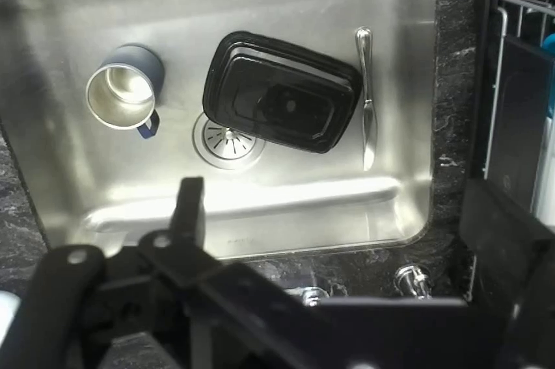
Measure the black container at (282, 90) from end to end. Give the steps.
Real span ≈ 21.9 cm
Edge pixels: (209, 69), (351, 115)
Span in pixels = √((351 - 209)² + (115 - 69)²) = 149 px
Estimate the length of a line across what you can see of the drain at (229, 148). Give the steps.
Real span ≈ 10.9 cm
Edge pixels: (193, 133), (255, 160)
Span in pixels = √((255 - 193)² + (160 - 133)²) = 68 px
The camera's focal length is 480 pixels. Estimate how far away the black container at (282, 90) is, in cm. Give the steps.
Depth = focal length × real span / span in pixels = 480 × 21.9 / 149 = 70.6 cm
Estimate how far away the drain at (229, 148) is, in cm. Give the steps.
Depth = focal length × real span / span in pixels = 480 × 10.9 / 68 = 76.9 cm
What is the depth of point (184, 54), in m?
0.706
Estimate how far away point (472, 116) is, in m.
0.542
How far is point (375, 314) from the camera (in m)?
0.093
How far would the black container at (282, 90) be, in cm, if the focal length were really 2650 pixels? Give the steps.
Depth = focal length × real span / span in pixels = 2650 × 21.9 / 149 = 389.5 cm
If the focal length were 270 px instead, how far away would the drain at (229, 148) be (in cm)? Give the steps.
Depth = focal length × real span / span in pixels = 270 × 10.9 / 68 = 43.3 cm
